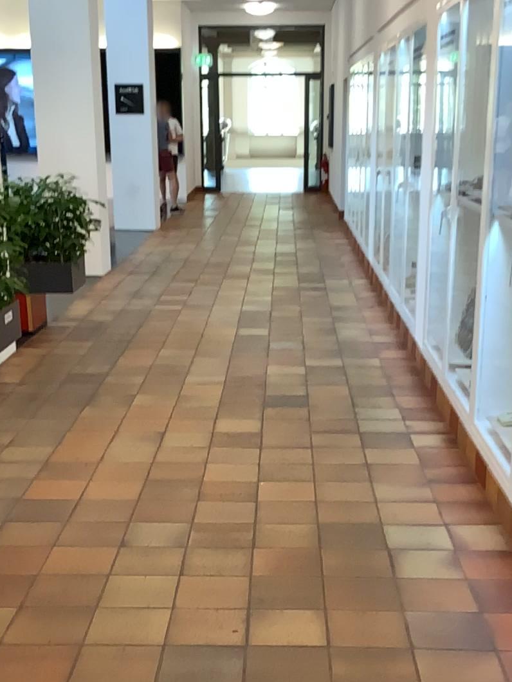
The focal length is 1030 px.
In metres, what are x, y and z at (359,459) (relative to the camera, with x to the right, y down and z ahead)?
(0.47, 0.55, 4.68)

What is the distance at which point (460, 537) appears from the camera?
3.87 metres

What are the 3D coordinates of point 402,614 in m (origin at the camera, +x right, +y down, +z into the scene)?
(0.48, 0.89, 3.28)

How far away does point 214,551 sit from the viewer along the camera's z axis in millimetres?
3763

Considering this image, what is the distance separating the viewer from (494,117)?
15.1 feet

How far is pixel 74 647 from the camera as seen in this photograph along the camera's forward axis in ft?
10.0

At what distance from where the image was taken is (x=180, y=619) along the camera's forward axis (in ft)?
10.7

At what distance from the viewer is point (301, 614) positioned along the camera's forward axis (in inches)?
129

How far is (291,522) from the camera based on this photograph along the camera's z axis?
4.02 metres

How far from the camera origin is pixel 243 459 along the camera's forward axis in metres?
4.69

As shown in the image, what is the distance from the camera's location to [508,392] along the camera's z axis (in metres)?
4.66
